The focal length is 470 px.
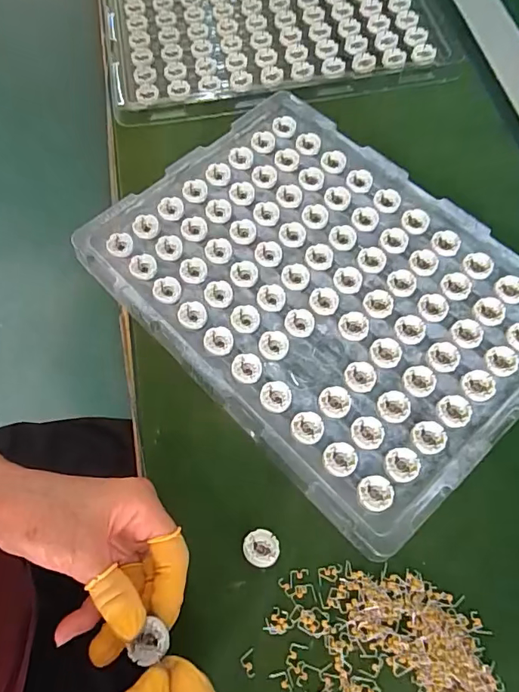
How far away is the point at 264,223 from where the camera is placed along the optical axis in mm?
407

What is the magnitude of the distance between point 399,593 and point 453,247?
0.880 ft

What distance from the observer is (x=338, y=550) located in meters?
0.30

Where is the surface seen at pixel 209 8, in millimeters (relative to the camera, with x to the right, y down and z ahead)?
(-56, -365, 531)

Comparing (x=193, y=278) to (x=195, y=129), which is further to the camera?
(x=195, y=129)

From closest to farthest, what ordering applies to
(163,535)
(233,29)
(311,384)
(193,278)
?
1. (163,535)
2. (311,384)
3. (193,278)
4. (233,29)

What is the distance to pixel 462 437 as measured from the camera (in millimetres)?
329

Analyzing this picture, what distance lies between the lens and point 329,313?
14.63 inches

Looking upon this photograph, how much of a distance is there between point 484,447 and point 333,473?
10.3 cm

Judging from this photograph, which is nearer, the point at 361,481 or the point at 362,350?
the point at 361,481

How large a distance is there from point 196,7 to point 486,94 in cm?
32.0

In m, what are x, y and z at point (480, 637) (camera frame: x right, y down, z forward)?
(0.135, 0.179, 0.282)

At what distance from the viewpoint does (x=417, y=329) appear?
366 mm

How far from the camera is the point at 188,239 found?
400mm

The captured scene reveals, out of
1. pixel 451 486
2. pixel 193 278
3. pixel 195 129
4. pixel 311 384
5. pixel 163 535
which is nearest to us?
pixel 163 535

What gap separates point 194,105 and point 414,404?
356mm

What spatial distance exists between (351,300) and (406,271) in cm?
5.1

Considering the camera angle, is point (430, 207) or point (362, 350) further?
point (430, 207)

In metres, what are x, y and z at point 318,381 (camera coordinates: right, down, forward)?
(0.043, 0.027, 0.347)

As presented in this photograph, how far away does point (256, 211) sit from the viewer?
41.3cm

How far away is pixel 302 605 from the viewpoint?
0.29 m

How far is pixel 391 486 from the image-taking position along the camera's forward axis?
310 millimetres

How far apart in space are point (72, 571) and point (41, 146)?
5.574 ft
